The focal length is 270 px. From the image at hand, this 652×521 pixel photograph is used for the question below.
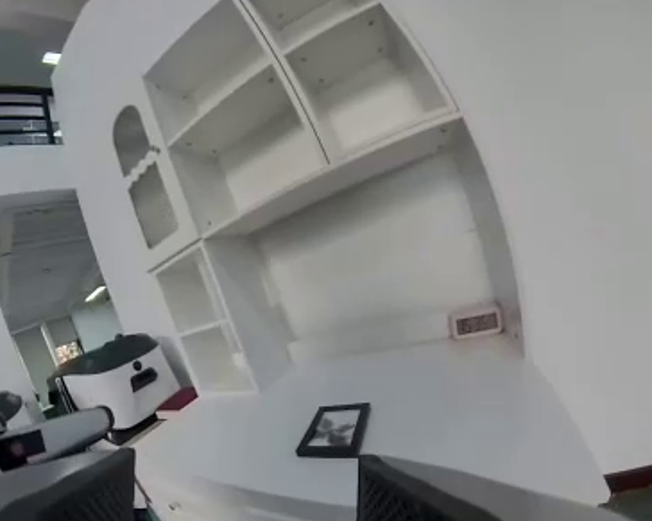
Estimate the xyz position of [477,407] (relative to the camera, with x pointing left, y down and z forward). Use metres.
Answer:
(-0.279, 0.235, 0.423)

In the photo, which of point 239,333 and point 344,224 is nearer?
point 239,333

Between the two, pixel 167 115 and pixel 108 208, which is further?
pixel 108 208

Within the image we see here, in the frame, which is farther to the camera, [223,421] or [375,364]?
[375,364]

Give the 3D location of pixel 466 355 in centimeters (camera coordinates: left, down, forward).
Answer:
(-35.0, 21.0, 62.8)

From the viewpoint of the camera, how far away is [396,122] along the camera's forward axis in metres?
0.780

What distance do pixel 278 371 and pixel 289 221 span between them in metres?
0.523

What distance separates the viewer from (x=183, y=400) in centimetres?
88.4

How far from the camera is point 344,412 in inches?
19.71

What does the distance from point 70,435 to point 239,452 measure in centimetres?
40.3

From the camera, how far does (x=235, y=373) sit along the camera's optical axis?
0.950 meters

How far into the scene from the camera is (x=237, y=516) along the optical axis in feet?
1.140

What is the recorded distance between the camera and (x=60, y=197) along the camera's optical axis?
1.541 metres

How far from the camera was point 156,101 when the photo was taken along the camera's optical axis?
754mm

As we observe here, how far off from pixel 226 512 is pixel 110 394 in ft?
2.938

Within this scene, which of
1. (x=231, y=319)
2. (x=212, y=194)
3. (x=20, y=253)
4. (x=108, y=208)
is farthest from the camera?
(x=20, y=253)

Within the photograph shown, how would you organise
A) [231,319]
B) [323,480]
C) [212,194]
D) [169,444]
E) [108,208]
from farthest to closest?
1. [108,208]
2. [212,194]
3. [231,319]
4. [169,444]
5. [323,480]

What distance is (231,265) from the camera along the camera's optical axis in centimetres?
81.0

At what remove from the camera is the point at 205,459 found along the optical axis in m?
0.423

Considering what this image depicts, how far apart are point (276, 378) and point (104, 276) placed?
1.578m

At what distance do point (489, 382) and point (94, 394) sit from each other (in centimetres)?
143.1

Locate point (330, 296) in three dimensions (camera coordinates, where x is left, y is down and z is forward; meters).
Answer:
(-0.017, 0.121, 0.945)

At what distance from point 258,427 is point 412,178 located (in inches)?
31.03
